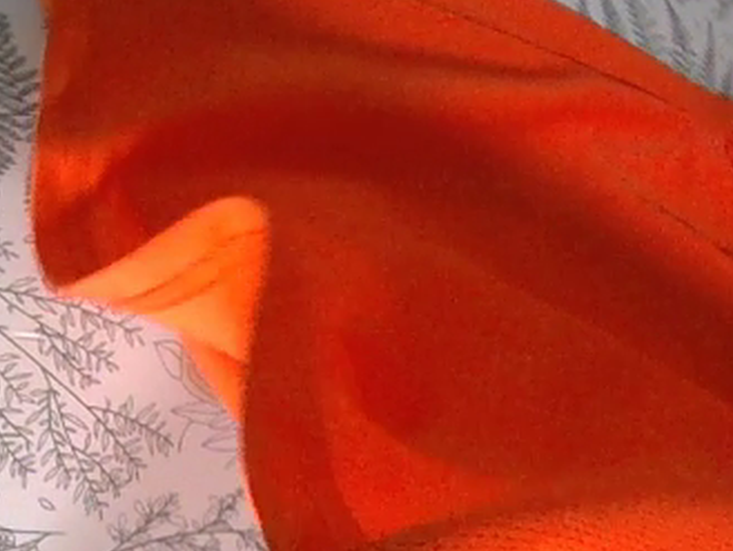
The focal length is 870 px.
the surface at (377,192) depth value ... 36 cm.
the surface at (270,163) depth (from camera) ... 33 cm.
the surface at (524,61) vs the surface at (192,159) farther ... The surface at (524,61).
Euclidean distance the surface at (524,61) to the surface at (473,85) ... 4 cm.
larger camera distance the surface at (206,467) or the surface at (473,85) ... The surface at (473,85).
